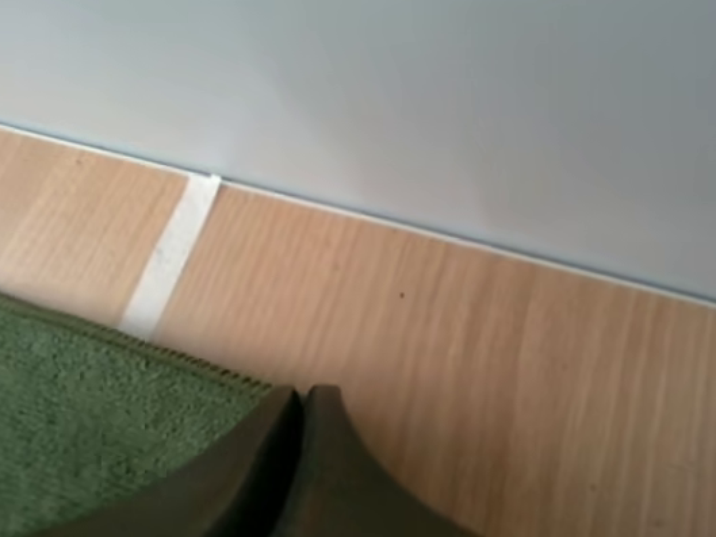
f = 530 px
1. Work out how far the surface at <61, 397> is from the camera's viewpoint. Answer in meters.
approximately 0.150 m
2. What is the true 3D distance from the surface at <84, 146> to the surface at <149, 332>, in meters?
approximately 0.075 m
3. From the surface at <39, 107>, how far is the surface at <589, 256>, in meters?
approximately 0.176 m
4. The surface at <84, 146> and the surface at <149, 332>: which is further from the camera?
the surface at <84, 146>
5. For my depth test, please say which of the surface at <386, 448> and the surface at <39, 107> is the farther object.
the surface at <39, 107>
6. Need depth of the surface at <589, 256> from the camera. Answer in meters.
approximately 0.134 m
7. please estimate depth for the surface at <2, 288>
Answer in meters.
approximately 0.170 m
